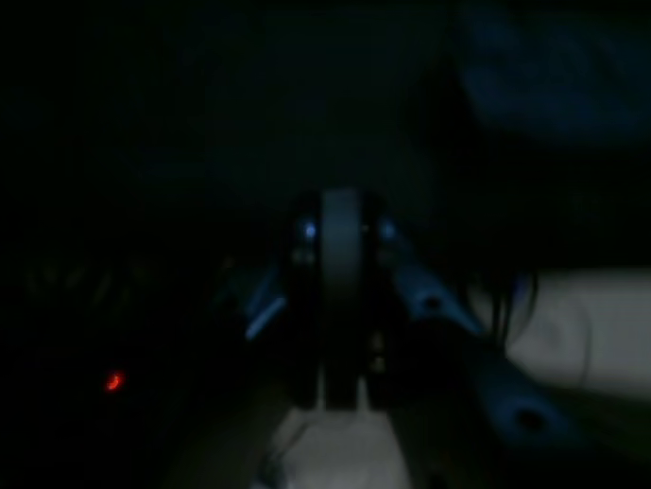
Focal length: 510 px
**Question:** Does the gap between the lens and the surface at column 217, row 144 exceed 100 mm? Yes or no?
**Answer:** yes

**Question:** Does the gap between the lens and the surface at column 150, row 108 exceed 400 mm? Yes or no?
**Answer:** no

**Question:** Does the gap between the lens and the surface at column 513, row 76 exceed 100 mm? Yes or no?
**Answer:** yes

**Question:** Does the gap between the lens and the surface at column 342, row 56 exceed 80 mm? Yes or no?
**Answer:** yes

**Question:** Does the gap between the lens and the surface at column 159, row 124 exceed 420 mm? Yes or no?
**Answer:** no

